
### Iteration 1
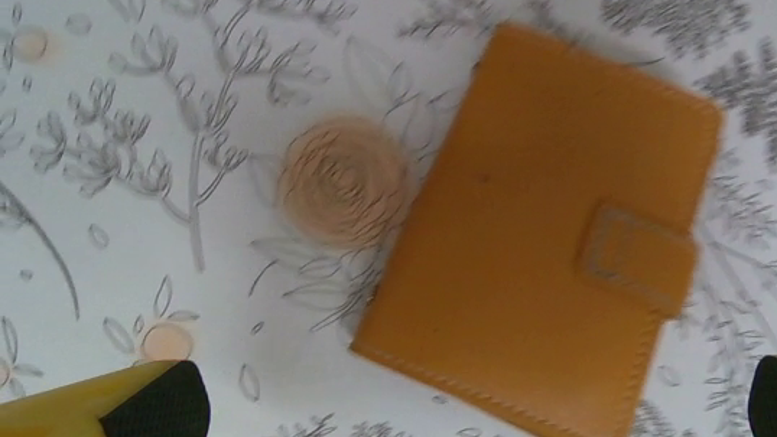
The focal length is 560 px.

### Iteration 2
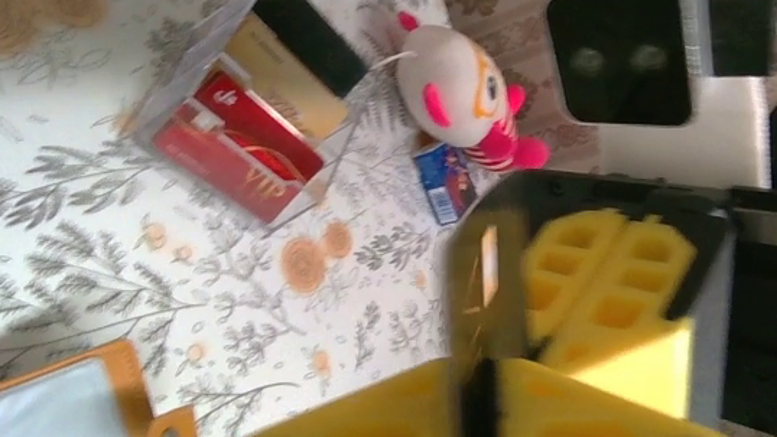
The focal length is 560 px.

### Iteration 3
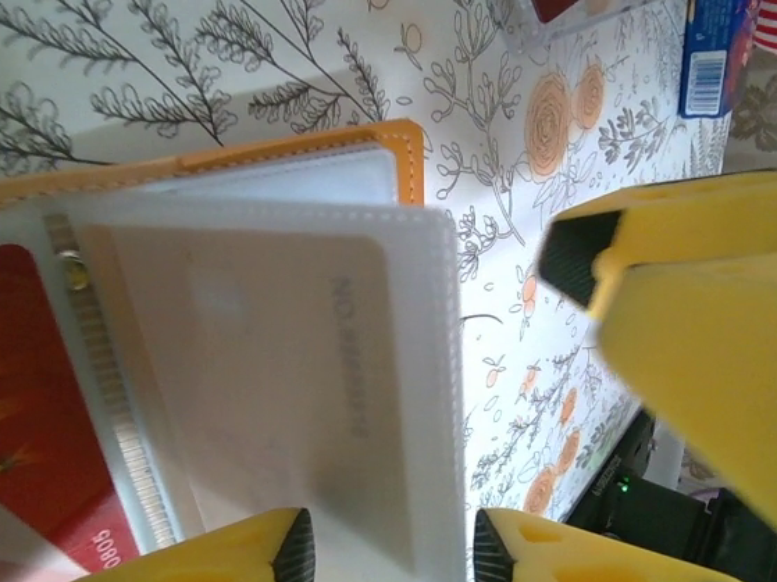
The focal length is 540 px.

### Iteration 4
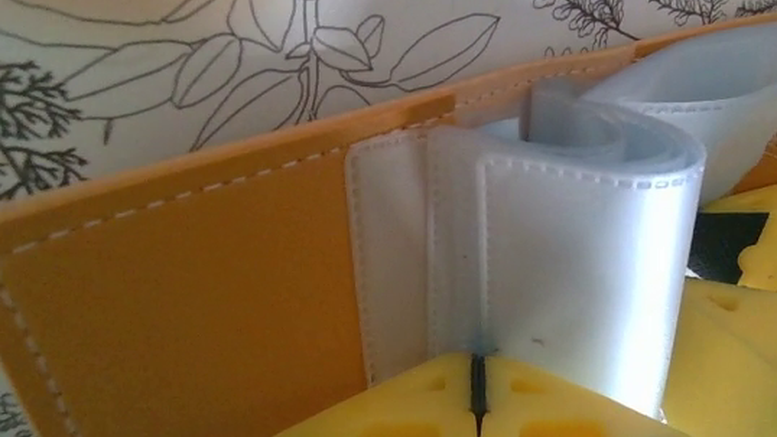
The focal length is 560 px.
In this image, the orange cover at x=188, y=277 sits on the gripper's left.
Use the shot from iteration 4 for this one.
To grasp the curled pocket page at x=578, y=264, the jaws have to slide right.
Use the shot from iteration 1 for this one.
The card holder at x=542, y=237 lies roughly 6.4 cm from the fingertips.
